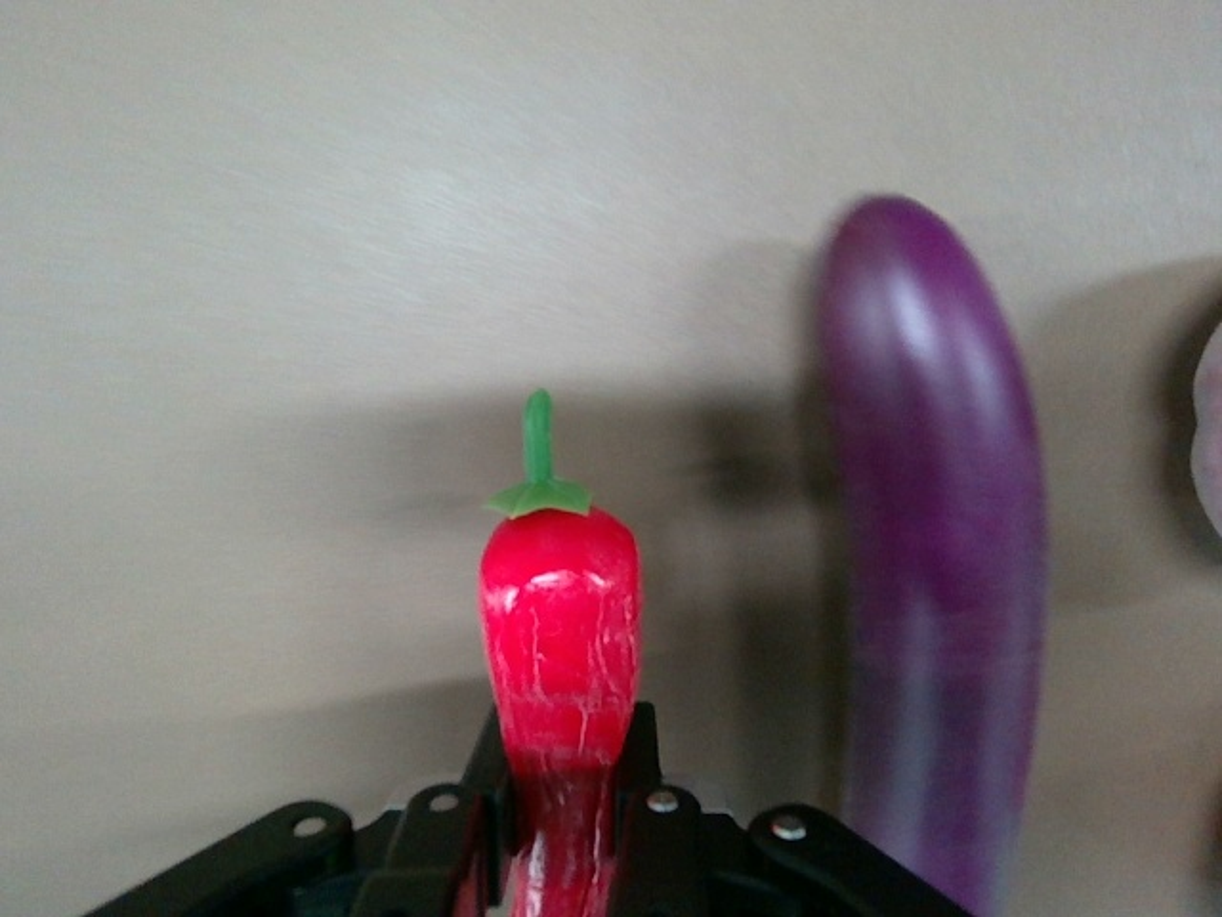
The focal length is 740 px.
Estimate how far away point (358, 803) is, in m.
0.181
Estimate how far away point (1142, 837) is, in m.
0.194
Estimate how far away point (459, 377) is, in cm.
16.3
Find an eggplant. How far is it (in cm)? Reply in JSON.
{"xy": [930, 415], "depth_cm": 14.7}
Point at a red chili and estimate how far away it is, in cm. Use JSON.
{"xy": [562, 564], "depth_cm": 12.3}
